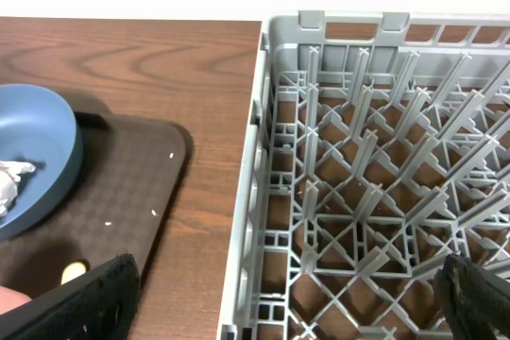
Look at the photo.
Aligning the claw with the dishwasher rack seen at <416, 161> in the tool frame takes 12.9 centimetres to the right and 4.8 centimetres down.
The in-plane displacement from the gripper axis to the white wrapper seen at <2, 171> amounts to 30.7 centimetres to the left and 6.8 centimetres down.
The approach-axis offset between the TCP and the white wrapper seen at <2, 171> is 22.4 centimetres.
